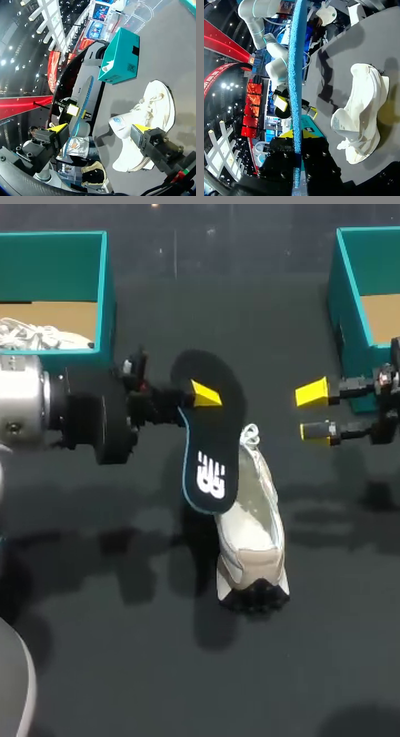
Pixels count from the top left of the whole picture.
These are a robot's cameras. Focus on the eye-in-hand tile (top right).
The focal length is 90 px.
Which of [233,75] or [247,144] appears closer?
[233,75]

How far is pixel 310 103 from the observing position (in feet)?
2.42

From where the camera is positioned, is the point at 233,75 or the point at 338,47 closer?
the point at 338,47

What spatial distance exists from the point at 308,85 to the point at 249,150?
314.36 inches

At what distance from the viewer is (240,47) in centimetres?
384.9

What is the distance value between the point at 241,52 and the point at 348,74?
6.46 meters

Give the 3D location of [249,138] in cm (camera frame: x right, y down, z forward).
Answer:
(-445.3, 338.3, 570.9)

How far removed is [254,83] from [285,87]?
705.3 cm

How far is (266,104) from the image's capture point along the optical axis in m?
6.47

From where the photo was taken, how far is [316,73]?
704mm

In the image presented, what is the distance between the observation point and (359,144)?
0.15 meters

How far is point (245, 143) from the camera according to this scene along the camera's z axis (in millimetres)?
5588

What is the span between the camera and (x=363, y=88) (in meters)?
0.18

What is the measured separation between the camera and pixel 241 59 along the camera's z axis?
443.7 cm

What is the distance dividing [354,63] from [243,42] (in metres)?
7.39

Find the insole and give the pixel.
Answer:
(296, 73)

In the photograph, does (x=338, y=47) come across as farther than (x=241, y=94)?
No

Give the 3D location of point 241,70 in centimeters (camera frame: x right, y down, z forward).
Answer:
(-463.0, -214.1, 521.4)
